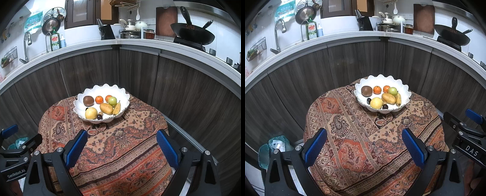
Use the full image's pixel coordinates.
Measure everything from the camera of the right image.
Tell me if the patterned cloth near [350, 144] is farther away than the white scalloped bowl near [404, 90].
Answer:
No
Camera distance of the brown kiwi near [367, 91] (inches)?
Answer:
Roughly 18.3in from the viewpoint.
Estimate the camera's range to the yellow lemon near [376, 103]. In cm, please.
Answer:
Its depth is about 39.3cm.
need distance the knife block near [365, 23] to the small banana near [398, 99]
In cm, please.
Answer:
About 99.5cm, straight-line.
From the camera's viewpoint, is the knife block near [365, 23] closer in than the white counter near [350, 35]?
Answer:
No
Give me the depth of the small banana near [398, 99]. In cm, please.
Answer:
The small banana near [398, 99] sits about 42.9cm away.
